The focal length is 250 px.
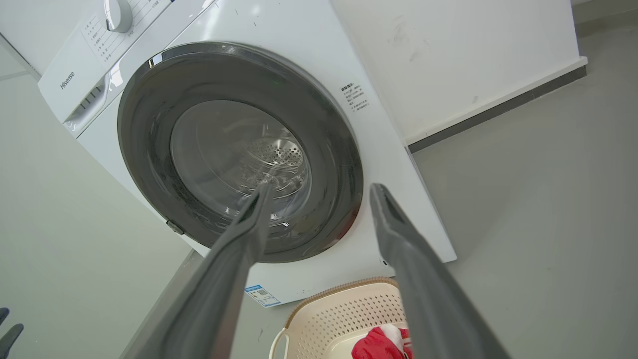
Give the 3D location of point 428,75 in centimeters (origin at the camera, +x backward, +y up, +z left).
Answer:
(-90.8, 38.6, -41.6)

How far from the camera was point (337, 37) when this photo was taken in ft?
1.19

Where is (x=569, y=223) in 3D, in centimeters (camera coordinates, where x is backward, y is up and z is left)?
(-53.7, -10.1, -57.9)

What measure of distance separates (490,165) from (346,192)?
2.037 feet

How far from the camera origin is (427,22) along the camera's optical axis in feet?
2.69

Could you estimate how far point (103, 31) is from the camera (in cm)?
41.0

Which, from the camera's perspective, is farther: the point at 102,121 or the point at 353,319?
the point at 353,319

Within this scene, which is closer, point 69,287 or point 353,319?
point 353,319

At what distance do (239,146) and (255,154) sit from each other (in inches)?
1.53

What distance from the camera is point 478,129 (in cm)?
96.7

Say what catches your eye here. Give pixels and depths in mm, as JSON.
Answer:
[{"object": "white dial", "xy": [117, 15], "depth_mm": 380}]

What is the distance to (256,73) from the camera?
0.36m

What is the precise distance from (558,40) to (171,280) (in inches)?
77.25

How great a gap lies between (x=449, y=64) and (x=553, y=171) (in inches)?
19.11

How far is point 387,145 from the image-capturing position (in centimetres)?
44.8

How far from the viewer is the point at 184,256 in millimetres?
1417

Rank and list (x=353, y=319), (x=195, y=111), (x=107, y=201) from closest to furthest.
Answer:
(x=195, y=111) → (x=353, y=319) → (x=107, y=201)

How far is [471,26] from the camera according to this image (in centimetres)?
80.8
